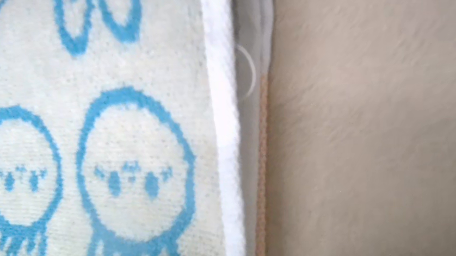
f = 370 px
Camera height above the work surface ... 10cm
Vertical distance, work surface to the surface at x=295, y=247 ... 0cm
